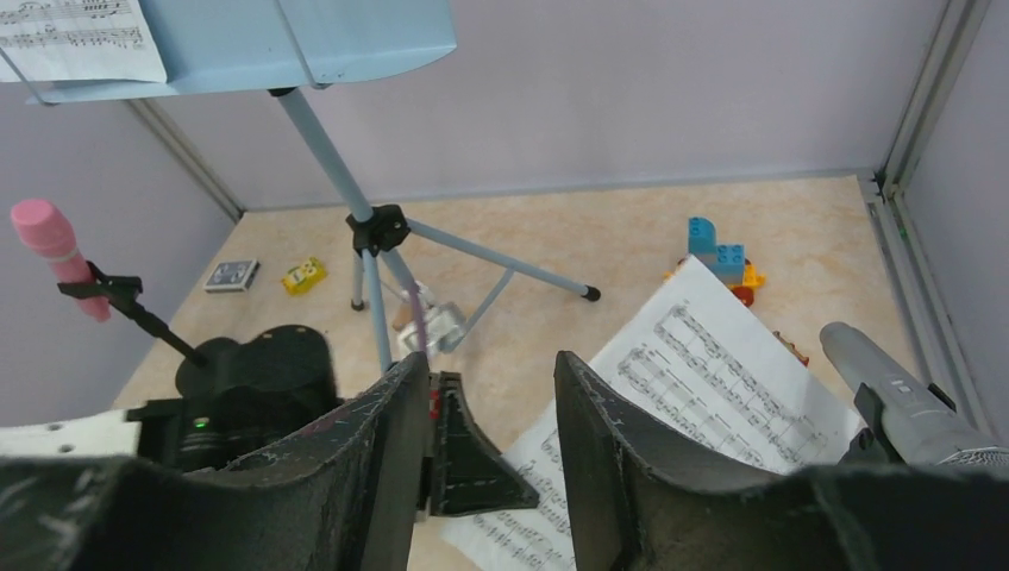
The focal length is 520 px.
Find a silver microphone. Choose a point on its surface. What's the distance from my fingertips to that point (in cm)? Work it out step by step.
Where the fingertips would meet: at (491, 360), depth ~ 14.9 cm
Silver microphone: at (933, 439), depth ~ 25.6 cm
Forward = object depth - fingertip depth = 25.6 - 14.9 = 10.7 cm
Right of the fingertips ~ 22.0 cm
Down from the fingertips ~ 5.6 cm
Straight-line distance = sqrt(forward**2 + right**2 + down**2) = sqrt(10.7**2 + 22.0**2 + 5.6**2) = 25.1 cm
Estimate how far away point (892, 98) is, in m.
0.662
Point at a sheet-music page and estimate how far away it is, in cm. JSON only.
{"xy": [68, 38], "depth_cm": 35.7}
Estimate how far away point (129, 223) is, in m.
0.902
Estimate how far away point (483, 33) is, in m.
0.715
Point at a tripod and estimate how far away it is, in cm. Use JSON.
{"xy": [380, 225], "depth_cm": 49.4}
